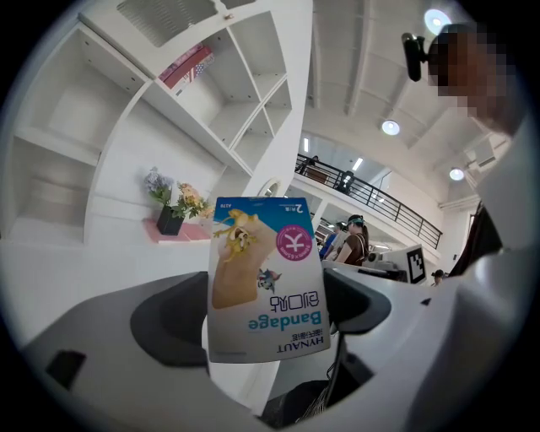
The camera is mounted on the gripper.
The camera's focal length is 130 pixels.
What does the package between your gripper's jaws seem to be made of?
It seems to be made of thin printed cardboard.
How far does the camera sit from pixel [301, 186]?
around 425.7 cm
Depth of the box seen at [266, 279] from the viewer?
around 9.3 cm
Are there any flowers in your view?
Yes, there are flowers in a dark pot on the shelf.
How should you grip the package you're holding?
Gently, so it isn't crushed.
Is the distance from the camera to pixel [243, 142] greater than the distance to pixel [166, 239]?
yes
